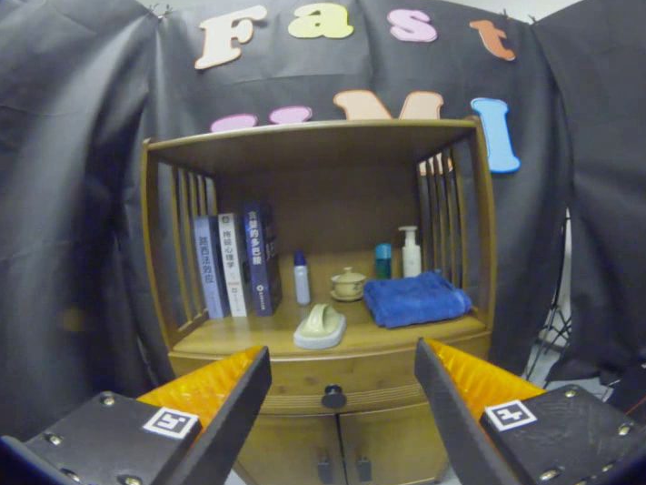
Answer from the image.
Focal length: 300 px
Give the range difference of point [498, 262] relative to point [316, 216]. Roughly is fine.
~5 inches

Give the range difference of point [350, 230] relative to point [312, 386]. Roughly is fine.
~14 inches

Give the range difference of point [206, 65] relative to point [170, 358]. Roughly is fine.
~16 inches

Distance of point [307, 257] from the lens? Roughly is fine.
~29 inches

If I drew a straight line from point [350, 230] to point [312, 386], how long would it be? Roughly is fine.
~18 inches

